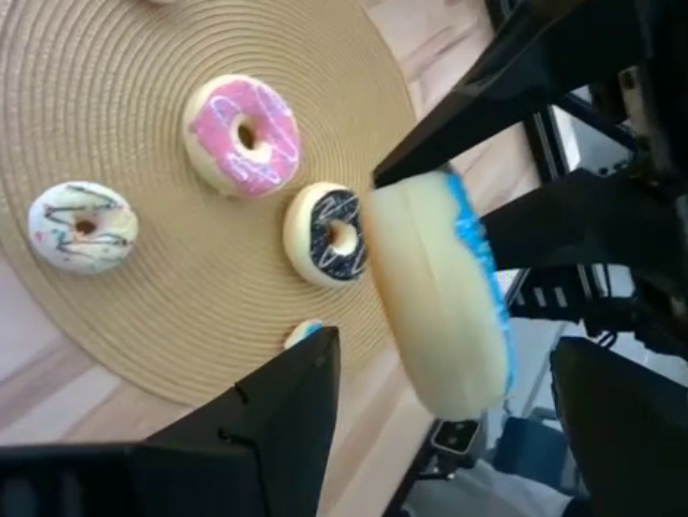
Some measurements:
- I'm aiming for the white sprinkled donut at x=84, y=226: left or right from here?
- Easy: left.
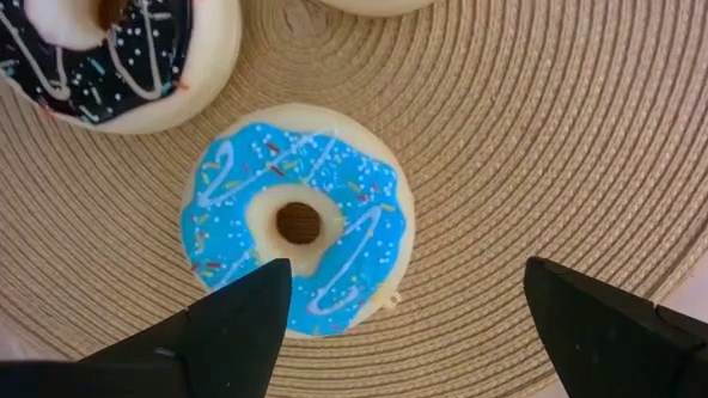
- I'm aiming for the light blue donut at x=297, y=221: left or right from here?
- Easy: left.
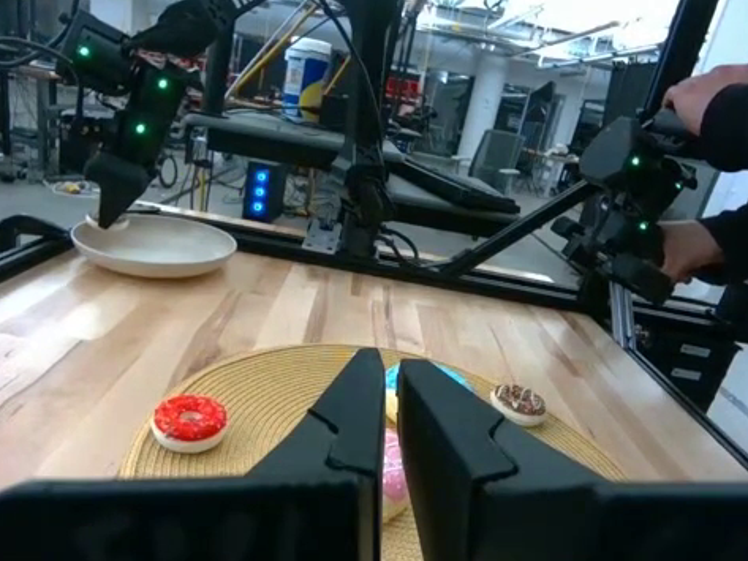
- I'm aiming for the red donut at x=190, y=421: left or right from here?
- Easy: left.
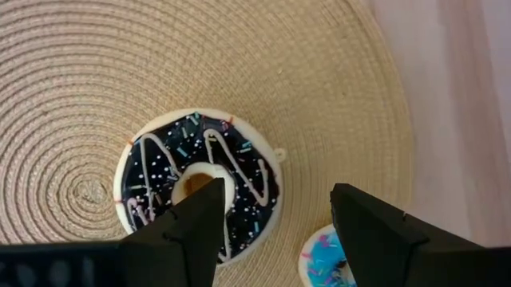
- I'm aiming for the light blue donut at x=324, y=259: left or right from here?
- Easy: right.
